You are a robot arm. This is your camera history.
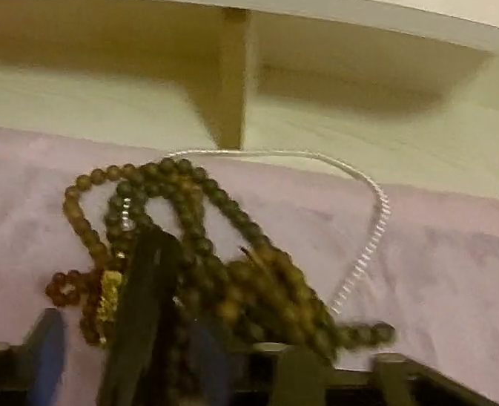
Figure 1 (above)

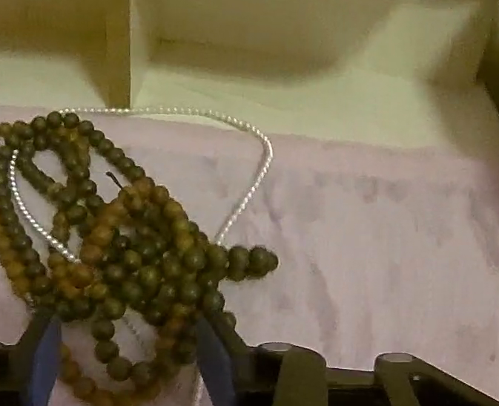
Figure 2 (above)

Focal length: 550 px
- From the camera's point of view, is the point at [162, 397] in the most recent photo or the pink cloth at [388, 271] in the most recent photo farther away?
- the pink cloth at [388, 271] in the most recent photo
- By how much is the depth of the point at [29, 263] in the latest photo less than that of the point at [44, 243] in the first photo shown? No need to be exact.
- 4 cm
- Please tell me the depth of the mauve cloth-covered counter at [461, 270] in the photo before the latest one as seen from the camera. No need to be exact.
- around 25 cm
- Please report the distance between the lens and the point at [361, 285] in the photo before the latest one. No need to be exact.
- around 24 cm
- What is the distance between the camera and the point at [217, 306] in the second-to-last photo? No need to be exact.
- around 20 cm
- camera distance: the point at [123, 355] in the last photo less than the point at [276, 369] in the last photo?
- no
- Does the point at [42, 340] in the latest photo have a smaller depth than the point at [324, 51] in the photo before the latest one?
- yes
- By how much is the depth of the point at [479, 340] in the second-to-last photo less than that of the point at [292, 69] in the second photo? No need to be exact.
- 14 cm
